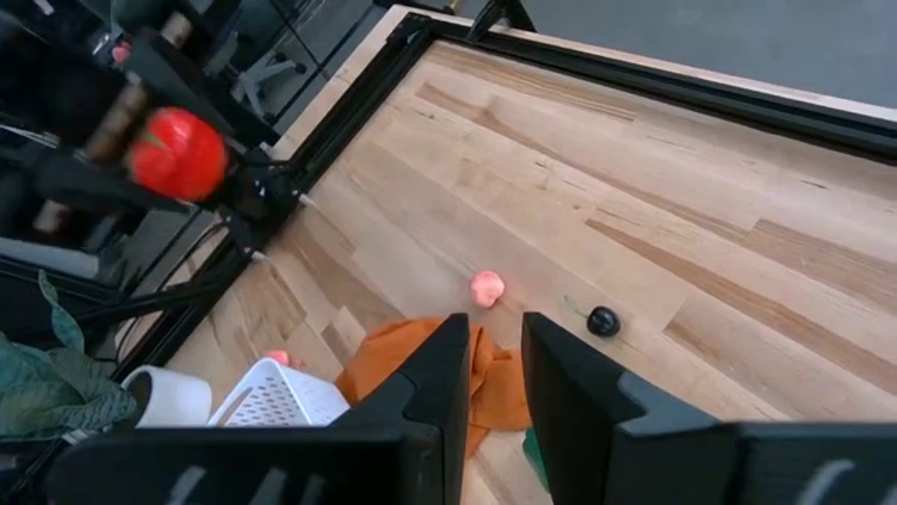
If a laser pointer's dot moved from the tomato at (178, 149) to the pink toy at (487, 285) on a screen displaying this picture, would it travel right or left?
right

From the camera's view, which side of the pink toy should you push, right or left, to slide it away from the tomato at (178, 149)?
left

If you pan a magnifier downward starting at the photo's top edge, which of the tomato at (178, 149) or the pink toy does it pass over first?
the tomato

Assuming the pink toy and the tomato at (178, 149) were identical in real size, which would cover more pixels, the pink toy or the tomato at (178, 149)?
the tomato

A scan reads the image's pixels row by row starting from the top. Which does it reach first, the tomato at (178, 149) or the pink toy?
the tomato

